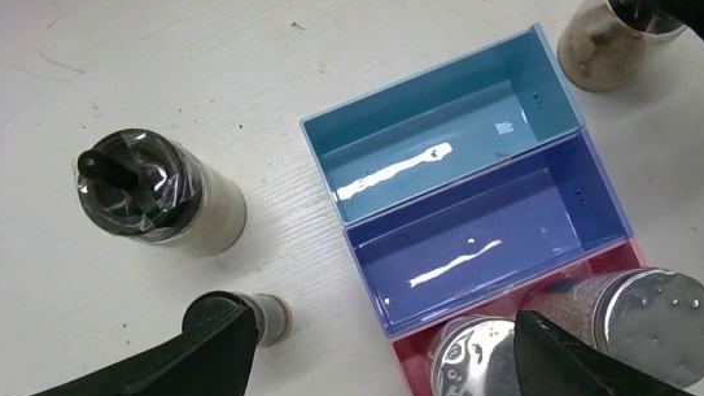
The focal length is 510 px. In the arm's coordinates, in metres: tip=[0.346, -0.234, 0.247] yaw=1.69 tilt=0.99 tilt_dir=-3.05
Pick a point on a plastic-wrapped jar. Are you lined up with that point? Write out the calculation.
Plastic-wrapped jar: pixel (615, 27)
Going straight down, the gripper lands at: (383, 319)
Gap right in the image ≈ 0.146 m
Gap up in the image ≈ 0.185 m
Image right, in the arm's axes = (cos(yaw), sin(yaw)) = (cos(1.69), sin(1.69)) = (-0.119, 0.993)
Image up, in the arm's axes = (-sin(yaw), cos(yaw)) = (-0.993, -0.119)
Move = gap right × image right + gap up × image up = 0.146 × (-0.119, 0.993) + 0.185 × (-0.993, -0.119) = (-0.201, 0.123) m
New position = tip + move = (0.346, -0.234) + (-0.201, 0.123) = (0.145, -0.111) m
Length of the move = √((-0.201)² + 0.123²) = 0.236 m
Lined up (within 0.02 m)? 0.236 ≥ 0.02, so no
